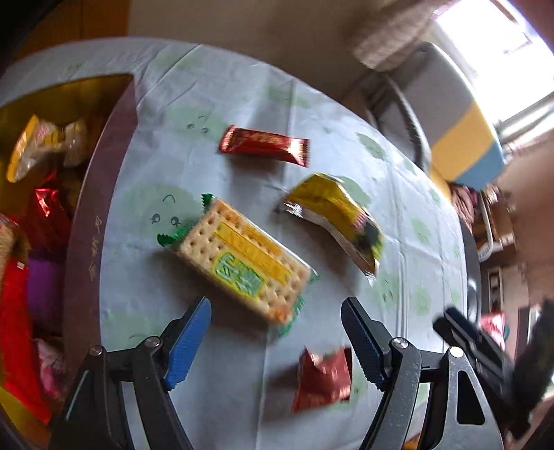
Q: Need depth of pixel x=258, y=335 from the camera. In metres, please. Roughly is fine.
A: 0.14 metres.
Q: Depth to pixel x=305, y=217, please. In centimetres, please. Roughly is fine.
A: 18 centimetres.
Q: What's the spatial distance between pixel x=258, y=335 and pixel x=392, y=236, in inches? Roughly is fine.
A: 8 inches.
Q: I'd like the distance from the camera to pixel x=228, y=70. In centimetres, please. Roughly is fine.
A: 21 centimetres.
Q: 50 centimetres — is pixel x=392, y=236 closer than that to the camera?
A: Yes.
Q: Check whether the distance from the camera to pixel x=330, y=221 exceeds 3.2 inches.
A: Yes.
